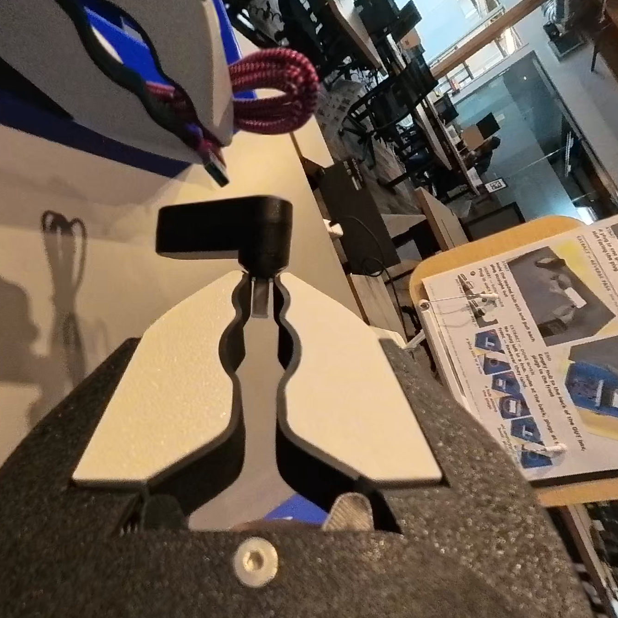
### What's the depth to point column 311, row 234?
(A) 107 cm
(B) 63 cm
(B) 63 cm

### Tell me how far it is between point column 41, row 394 and point column 19, row 234.
(A) 8 cm
(B) 12 cm
(C) 6 cm
(B) 12 cm

### Point column 153, row 425 is how far from the camera?
(A) 7 cm
(B) 27 cm
(C) 17 cm
(D) 11 cm
(A) 7 cm

### How much is the distance from point column 165, row 388 to point column 153, row 425? No need to be exact.
1 cm

### Please identify which of point column 327, row 139 and point column 19, row 234 is nearest the camera.
(A) point column 19, row 234
(B) point column 327, row 139
(A) point column 19, row 234

### Camera distance of point column 22, row 567?
(A) 3 cm
(B) 5 cm
(C) 2 cm
(B) 5 cm

### Point column 165, row 388 vs point column 41, row 394: is the first one farther from the camera?
(A) No
(B) Yes
(A) No

